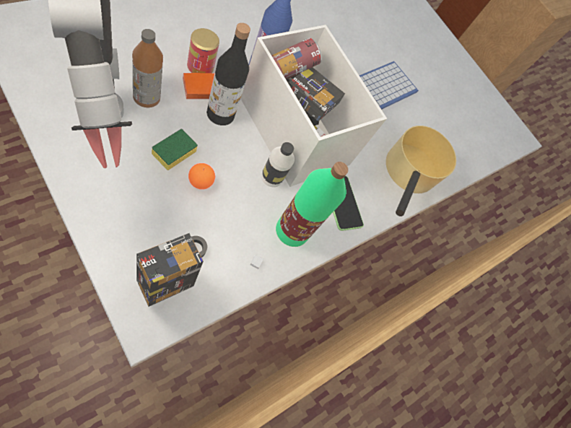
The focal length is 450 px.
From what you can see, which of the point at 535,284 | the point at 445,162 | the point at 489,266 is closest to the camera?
the point at 489,266

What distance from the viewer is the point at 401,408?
73.11 inches

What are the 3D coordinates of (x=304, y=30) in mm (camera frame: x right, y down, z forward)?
(48, -455, 1125)

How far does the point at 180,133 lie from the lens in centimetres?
112.0

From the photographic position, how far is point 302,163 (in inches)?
42.81

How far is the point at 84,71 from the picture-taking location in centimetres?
69.3

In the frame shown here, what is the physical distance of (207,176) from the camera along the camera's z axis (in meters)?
1.066

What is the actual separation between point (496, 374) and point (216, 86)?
179.3 cm

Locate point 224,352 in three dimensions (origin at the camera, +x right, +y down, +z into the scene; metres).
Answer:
(-0.234, 0.534, 1.749)

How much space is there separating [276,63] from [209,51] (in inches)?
8.07

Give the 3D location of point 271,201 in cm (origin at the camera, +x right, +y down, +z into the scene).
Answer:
(-3.5, -3.3, 115.2)

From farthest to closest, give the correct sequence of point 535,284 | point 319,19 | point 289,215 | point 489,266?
point 535,284
point 319,19
point 489,266
point 289,215

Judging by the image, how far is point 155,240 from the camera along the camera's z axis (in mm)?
1023

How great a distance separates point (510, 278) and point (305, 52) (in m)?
1.776

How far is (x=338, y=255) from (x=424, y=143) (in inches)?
18.24

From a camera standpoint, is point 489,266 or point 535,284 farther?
point 535,284

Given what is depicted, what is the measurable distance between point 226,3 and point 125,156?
63.0 cm

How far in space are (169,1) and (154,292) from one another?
0.906 metres

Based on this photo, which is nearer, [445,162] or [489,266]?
[489,266]

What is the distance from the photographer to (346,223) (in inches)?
46.40

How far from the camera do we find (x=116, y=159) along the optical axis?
77.6 centimetres

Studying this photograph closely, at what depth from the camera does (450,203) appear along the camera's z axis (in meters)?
2.389
